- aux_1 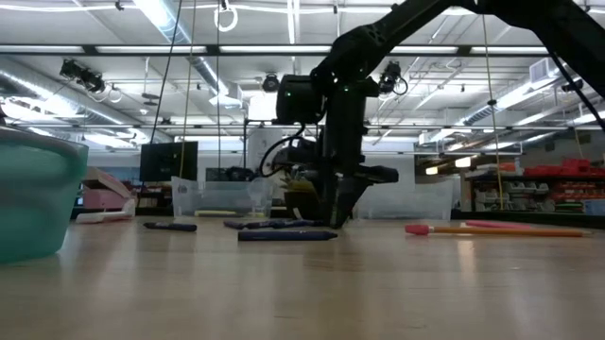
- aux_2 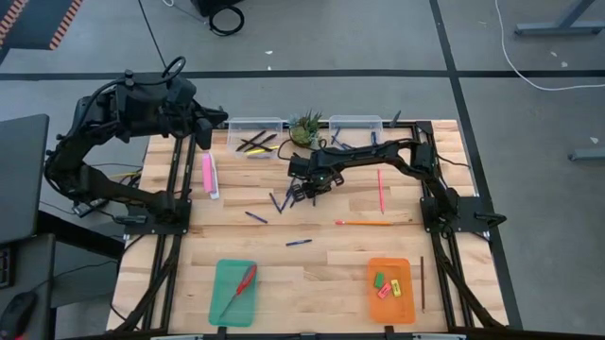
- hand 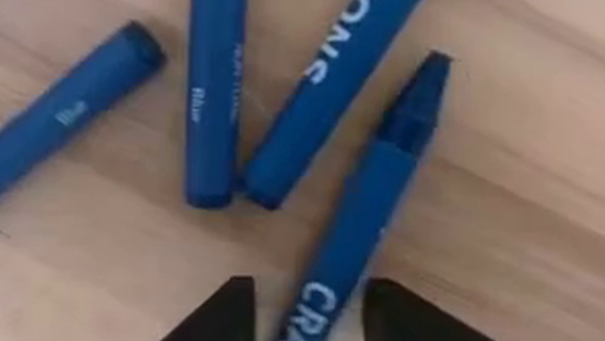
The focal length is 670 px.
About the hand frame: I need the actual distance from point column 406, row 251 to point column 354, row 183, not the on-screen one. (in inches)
0.6 in.
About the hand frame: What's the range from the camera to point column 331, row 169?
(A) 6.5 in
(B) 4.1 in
(B) 4.1 in
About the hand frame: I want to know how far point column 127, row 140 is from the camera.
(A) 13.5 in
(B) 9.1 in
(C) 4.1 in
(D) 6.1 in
(C) 4.1 in
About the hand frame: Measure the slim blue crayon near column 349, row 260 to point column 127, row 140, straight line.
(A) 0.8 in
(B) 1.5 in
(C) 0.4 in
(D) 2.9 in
(B) 1.5 in
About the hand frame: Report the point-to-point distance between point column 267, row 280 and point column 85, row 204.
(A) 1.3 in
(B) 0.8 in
(A) 1.3 in
